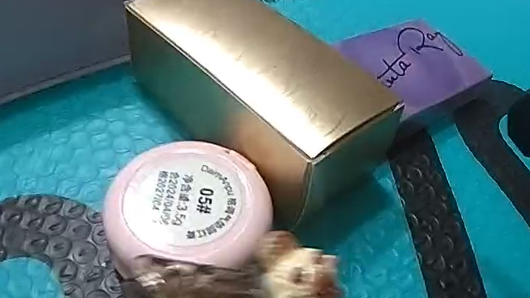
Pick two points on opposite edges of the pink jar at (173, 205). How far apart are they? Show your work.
True size ≈ 4.8 cm
Edges: (102, 209), (271, 201)
Size in pixels = √((271 - 102)² + (209 - 201)²) = 169 px
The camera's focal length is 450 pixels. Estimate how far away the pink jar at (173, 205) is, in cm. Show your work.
Distance = focal length × true size / size in pixels = 450 × 4.8 / 169 = 12.8 cm
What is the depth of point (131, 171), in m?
0.13
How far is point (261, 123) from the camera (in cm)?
12.7
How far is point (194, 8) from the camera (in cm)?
15.6
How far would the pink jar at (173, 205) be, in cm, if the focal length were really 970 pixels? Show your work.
Distance = focal length × true size / size in pixels = 970 × 4.8 / 169 = 27.6 cm
